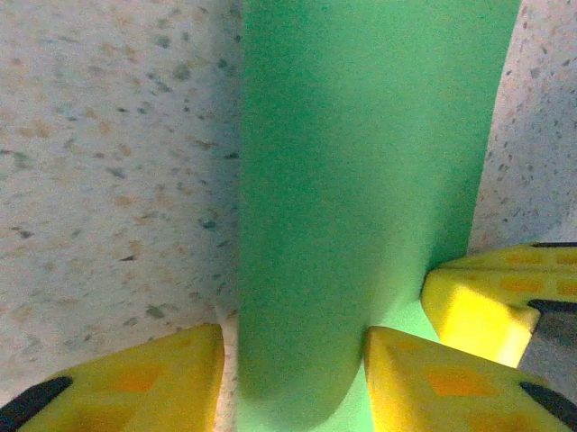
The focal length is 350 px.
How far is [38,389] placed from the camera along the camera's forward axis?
0.198 ft

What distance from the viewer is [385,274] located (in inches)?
4.36

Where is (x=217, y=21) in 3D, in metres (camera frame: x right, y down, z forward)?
(-0.015, -0.042, 0.075)

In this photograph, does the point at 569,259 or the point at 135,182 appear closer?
the point at 135,182

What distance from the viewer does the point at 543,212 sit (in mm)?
137

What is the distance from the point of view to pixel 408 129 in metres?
0.099

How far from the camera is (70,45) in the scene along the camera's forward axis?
0.067 m

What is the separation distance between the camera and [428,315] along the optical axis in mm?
118

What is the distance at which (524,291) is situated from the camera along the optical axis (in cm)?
9.7

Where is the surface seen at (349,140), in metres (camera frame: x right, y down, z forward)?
(0.016, -0.020, 0.093)

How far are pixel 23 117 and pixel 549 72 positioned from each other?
0.150 metres

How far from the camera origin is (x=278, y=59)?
0.264 ft

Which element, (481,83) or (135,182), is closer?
(135,182)

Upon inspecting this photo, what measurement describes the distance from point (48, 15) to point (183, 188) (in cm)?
4.1

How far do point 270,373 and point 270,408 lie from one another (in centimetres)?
1.4

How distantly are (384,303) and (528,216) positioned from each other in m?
0.071

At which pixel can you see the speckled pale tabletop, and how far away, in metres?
[108, 162], 0.075 metres
